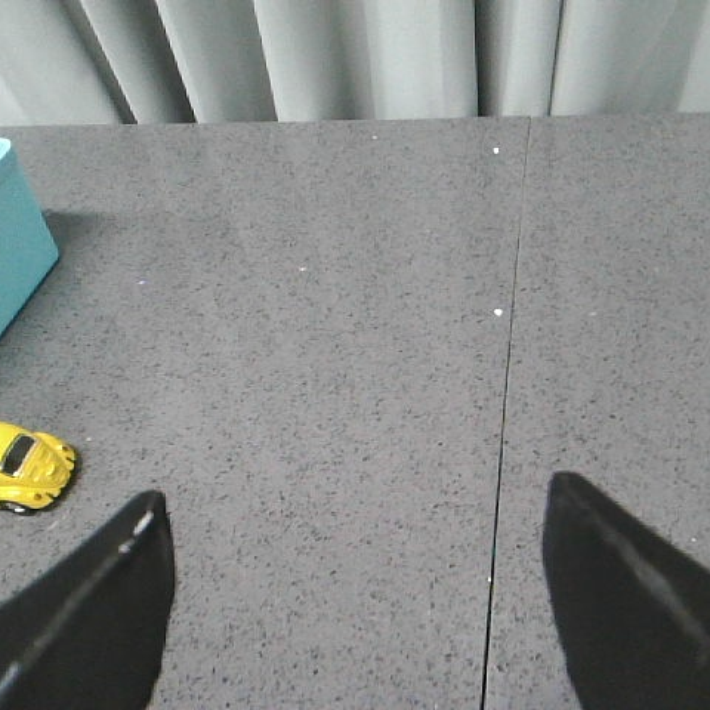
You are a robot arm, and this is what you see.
If the hand keeps moving straight where it points, how far until the fingertips are level with the yellow beetle?
26.0 centimeters.
How far do I shift left or right to line up with the yellow beetle?
Left by 19.6 centimeters.
